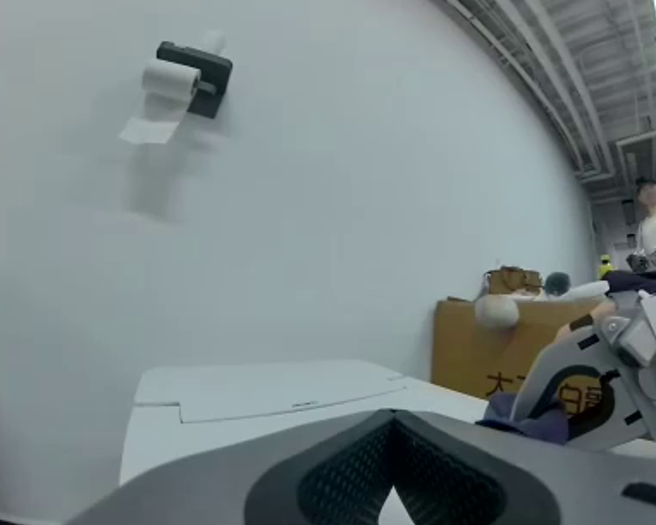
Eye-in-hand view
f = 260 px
Tell me the distance from the viewpoint to the surface at <617, 205>. Use centimeters.

241.6 centimeters

Does the surface at <627, 202> or the surface at <570, 234> sit farther from the camera?

The surface at <627, 202>

the depth at the roll holder at <216, 71> (centimeters)?

50.9 centimeters

So how far away from us is the surface at <276, 357> in this picture (centimeters)?

57.4 centimeters

Is the surface at <162, 382> at less than 20 centimeters from the camera? Reply YES or NO.

NO

Does the surface at <587, 126> appear closer to the camera than the surface at <527, 317> in this picture? Reply YES or NO.

NO

How far does the roll holder at <216, 71> sit from the surface at <617, 205> (centimeters)?

496.9 centimeters

